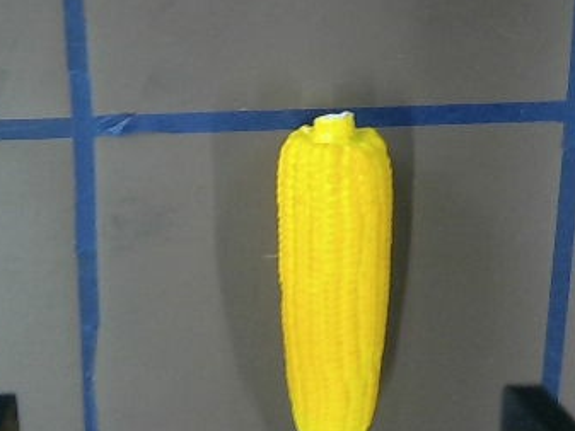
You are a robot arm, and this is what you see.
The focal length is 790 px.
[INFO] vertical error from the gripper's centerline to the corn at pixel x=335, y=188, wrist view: 1.3 centimeters up
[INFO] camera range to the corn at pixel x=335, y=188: 33.3 centimeters
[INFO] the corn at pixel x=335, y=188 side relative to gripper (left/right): right
